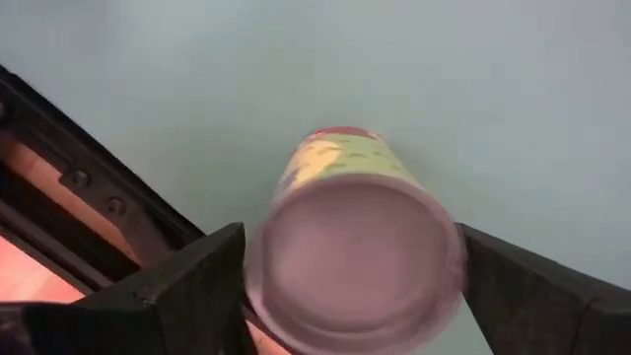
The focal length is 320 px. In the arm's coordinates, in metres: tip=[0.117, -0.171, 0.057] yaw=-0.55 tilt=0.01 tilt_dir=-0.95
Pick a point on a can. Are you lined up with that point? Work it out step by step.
Can: at (355, 246)
Spot straight below the gripper: (347, 236)
Offset right in the picture: about 0.000 m
Offset up in the picture: about 0.005 m (measured parallel to the ground, though from here the point appears below the landing spot)
Picture right, in the arm's axes = (cos(yaw), sin(yaw)) = (cos(-0.55), sin(-0.55)) = (0.853, -0.523)
Picture up, in the arm's axes = (-sin(yaw), cos(yaw)) = (0.523, 0.853)
Move = offset right * picture right + offset up * picture up = 0.000 * (0.853, -0.523) + 0.005 * (0.523, 0.853) = (0.003, 0.004) m
New position = tip + move = (0.117, -0.171) + (0.003, 0.004) = (0.120, -0.167) m
Length of the move = sqrt(0.003^2 + 0.004^2) = 0.005 m
Lined up (within 0.02 m)? 0.005 < 0.02, so yes
